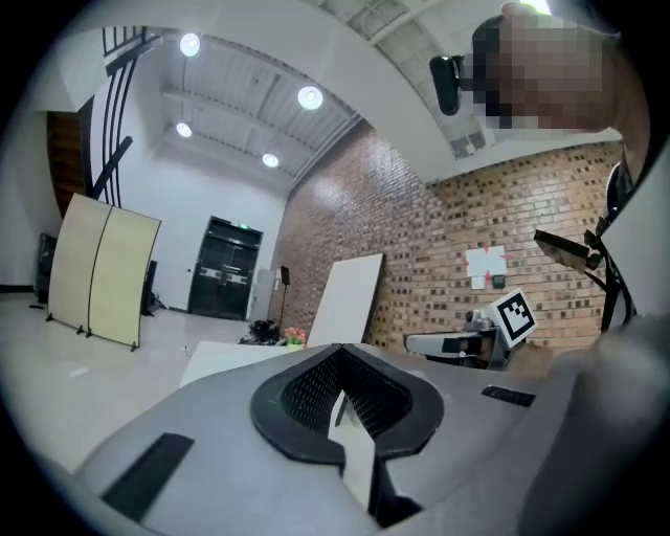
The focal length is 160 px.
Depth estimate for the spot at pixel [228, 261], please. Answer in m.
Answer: 4.77
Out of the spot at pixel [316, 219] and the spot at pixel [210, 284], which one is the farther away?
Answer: spot at pixel [210, 284]
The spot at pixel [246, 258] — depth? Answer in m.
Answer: 5.14
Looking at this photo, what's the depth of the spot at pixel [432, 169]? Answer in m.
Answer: 1.27
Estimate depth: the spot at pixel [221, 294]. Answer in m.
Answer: 4.51
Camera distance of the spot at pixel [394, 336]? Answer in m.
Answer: 1.41
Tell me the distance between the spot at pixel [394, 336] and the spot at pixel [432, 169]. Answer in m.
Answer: 1.69
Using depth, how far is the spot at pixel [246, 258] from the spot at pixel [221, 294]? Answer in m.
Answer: 1.52
